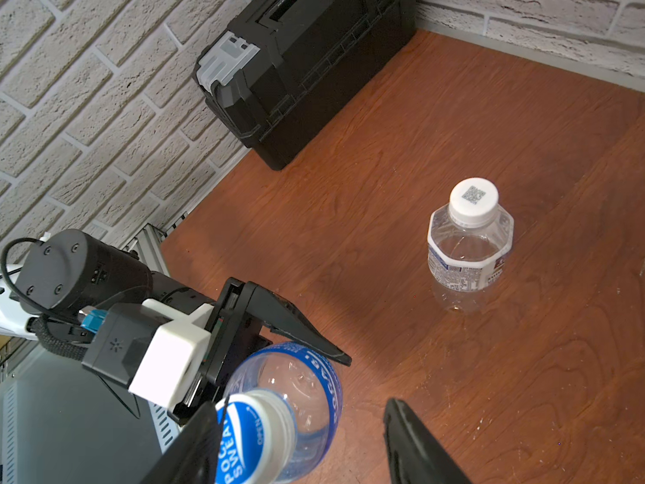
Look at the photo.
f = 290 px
Relative move from jaws to the small white plastic cap near (472,202)? Report lengths in mm.

Right: 116 mm; up: 28 mm; forward: 135 mm.

From fingertips to the squarish bottle near (470,227), what's the distance? Report lengths in mm.

About 182 mm.

